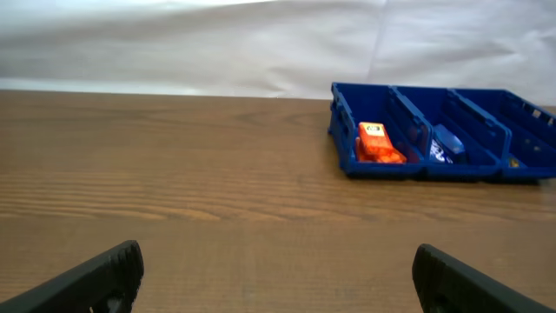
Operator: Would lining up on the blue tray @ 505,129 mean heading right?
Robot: yes
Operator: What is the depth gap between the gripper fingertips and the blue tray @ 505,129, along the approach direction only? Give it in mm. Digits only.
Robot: 274
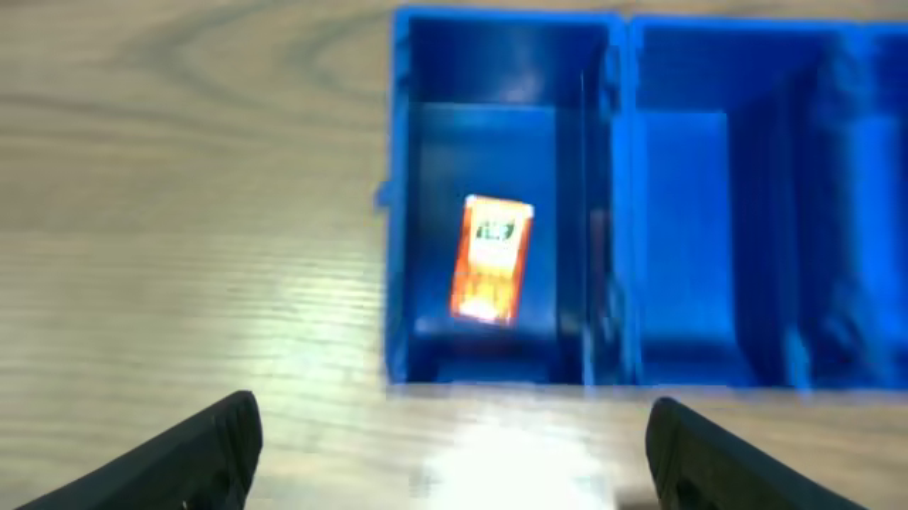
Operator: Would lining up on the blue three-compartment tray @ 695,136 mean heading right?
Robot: yes
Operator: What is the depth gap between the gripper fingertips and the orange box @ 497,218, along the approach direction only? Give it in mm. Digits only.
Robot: 131
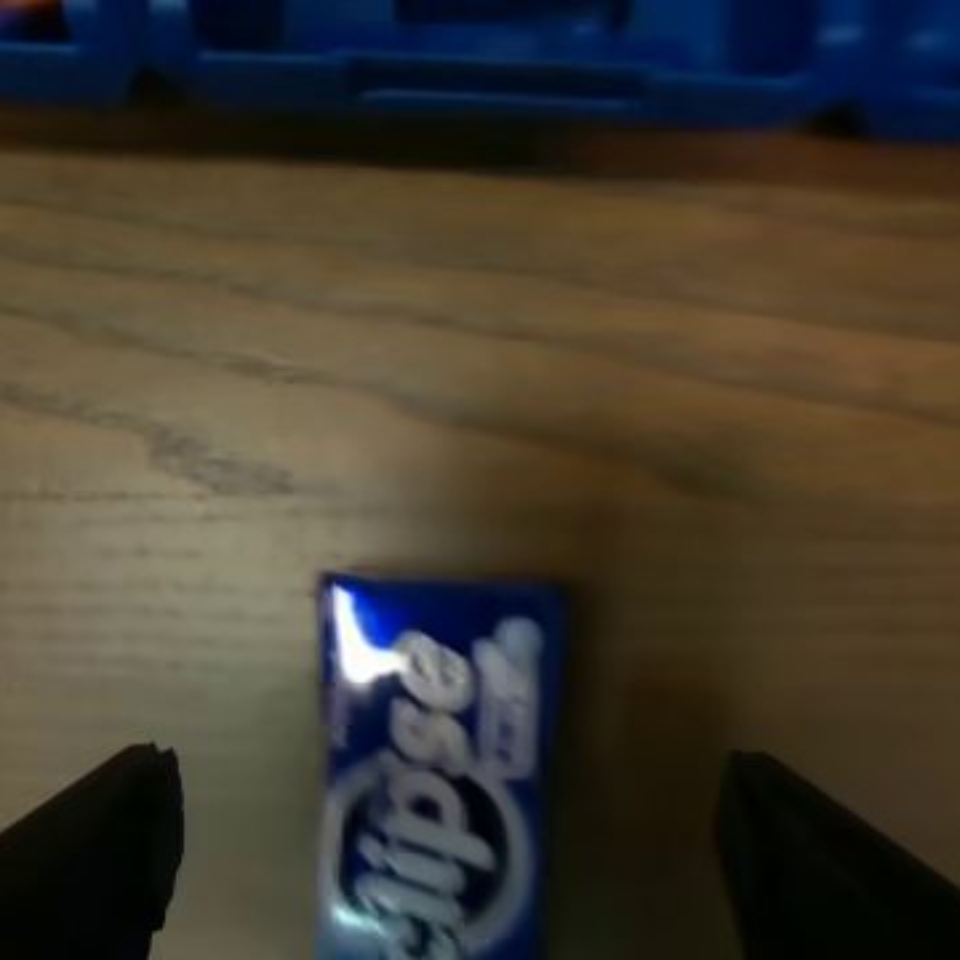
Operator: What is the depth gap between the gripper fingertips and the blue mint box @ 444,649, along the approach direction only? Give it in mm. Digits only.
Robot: 26
